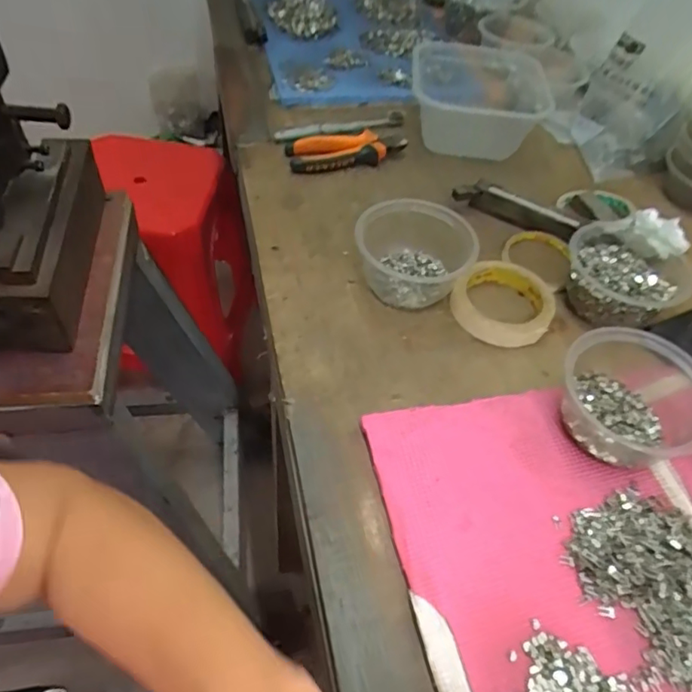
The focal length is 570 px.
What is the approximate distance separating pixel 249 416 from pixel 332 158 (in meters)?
0.695

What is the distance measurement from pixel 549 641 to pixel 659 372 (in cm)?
27.8

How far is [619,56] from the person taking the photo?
692mm

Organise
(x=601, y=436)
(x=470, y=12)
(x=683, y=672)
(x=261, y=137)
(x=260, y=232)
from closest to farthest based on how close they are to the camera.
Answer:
(x=683, y=672), (x=601, y=436), (x=260, y=232), (x=261, y=137), (x=470, y=12)

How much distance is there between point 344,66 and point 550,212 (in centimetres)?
39.0

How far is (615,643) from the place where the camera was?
0.372 meters

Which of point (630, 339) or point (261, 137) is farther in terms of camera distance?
point (261, 137)

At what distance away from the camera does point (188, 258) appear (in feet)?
3.416

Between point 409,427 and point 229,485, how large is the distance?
61.9cm

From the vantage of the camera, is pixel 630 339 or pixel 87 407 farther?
pixel 87 407

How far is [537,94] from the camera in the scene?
0.753 m

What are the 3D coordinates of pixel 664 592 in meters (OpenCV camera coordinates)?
(0.216, 0.167, 0.387)

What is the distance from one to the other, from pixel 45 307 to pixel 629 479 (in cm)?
49.9

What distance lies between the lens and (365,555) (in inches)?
15.98

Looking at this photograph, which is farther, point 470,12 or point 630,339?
point 470,12

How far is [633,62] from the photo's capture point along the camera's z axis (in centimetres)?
69.6

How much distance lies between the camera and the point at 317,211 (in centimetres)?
63.6

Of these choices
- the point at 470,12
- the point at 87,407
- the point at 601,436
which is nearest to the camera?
the point at 601,436

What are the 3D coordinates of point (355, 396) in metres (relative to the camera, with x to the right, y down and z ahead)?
(0.008, 0.044, 0.498)

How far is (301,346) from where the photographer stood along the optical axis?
0.518 m

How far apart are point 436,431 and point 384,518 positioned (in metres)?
0.083

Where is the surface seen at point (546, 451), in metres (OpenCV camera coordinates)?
(0.160, 0.084, 0.456)

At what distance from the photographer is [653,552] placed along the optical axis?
1.320ft
